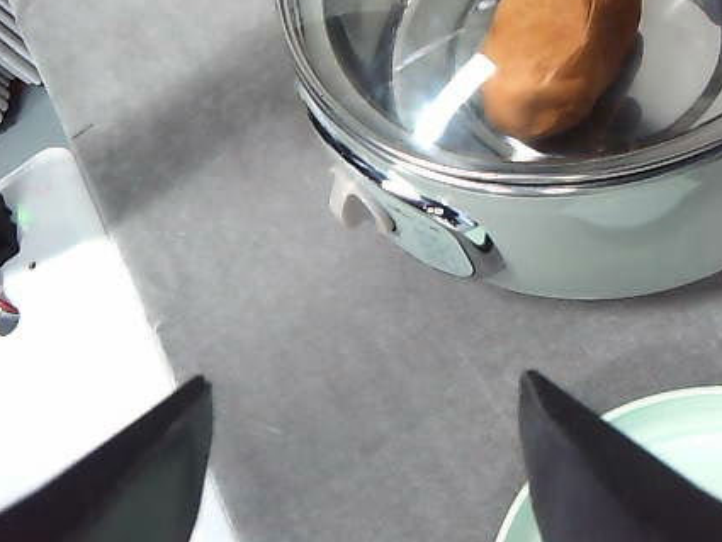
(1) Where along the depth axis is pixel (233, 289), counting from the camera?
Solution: Approx. 44.2 centimetres
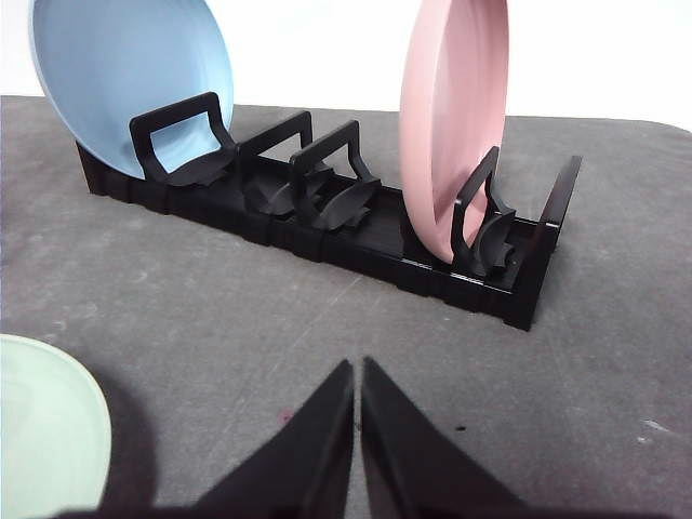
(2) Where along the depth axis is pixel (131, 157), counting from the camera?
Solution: Approx. 42.5 centimetres
